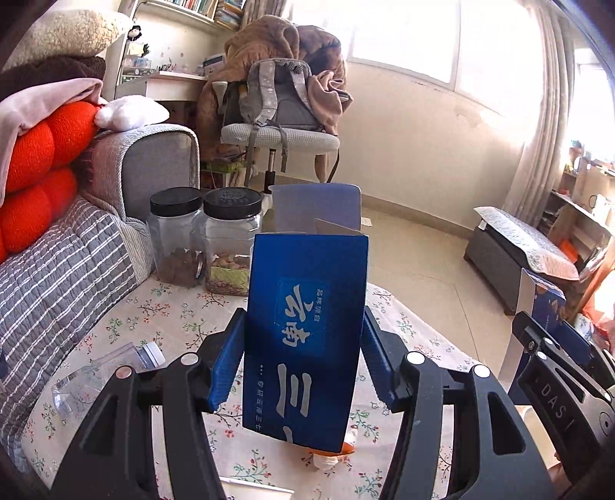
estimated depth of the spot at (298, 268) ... 4.1 inches
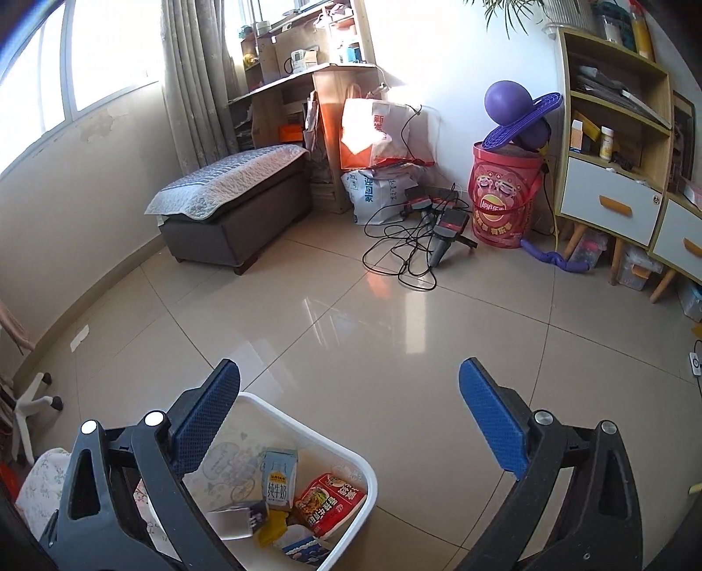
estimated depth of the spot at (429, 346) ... 24.9 inches
